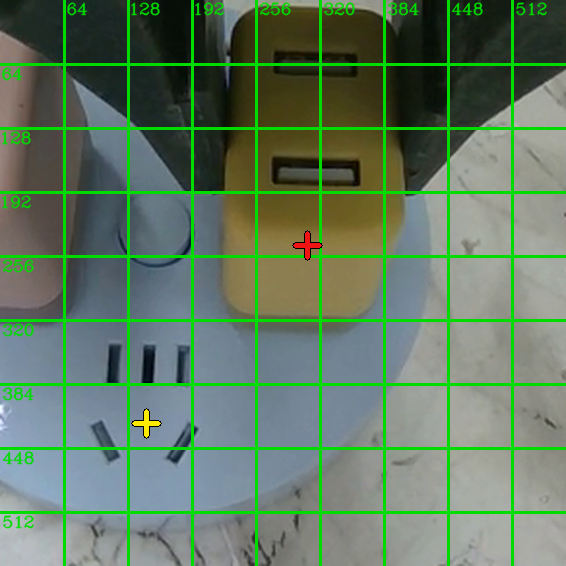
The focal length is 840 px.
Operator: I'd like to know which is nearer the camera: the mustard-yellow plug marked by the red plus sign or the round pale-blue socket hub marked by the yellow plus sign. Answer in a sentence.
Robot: The mustard-yellow plug is the nearer one.
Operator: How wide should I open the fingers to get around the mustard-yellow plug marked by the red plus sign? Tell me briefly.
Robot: 1.0 inches, roughly.
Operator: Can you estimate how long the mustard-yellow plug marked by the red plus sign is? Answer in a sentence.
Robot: I'd guess 2.0 inches.
